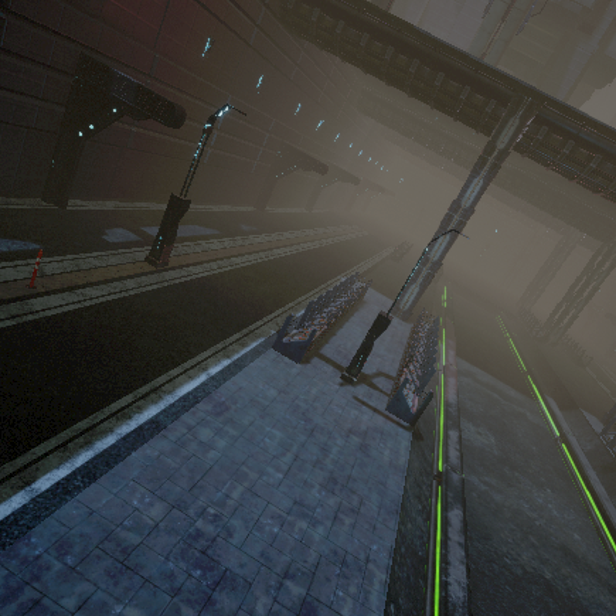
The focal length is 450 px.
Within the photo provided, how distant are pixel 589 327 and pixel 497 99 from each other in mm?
58162

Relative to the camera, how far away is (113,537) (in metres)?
6.42

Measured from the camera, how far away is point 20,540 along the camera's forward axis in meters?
5.88

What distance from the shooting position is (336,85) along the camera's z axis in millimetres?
35284

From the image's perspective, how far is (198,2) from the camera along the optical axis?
18137mm

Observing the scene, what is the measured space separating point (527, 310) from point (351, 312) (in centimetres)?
3639

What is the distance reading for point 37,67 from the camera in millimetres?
13940

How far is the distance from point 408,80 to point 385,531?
20.2m

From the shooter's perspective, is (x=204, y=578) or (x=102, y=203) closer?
(x=204, y=578)

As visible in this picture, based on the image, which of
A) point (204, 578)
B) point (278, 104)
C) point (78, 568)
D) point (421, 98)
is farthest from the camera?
point (278, 104)

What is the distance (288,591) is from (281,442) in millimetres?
3518

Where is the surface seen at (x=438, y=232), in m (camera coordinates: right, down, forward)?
(6.66, -3.78, 22.84)

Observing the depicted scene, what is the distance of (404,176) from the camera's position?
78110 mm

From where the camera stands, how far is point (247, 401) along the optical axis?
1089 cm

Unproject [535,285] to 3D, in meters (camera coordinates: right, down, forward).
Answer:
(27.86, -2.72, 53.75)

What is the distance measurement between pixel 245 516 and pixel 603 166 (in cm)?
2119

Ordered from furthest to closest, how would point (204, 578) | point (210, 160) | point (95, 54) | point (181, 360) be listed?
1. point (210, 160)
2. point (95, 54)
3. point (181, 360)
4. point (204, 578)

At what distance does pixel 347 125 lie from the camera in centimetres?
4290

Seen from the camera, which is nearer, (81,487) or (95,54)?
(81,487)

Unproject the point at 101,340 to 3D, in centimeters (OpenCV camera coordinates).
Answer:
(-463, 75, 1050)

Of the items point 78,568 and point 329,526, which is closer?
point 78,568

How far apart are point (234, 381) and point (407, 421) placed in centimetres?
562

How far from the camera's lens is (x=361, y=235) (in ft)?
155
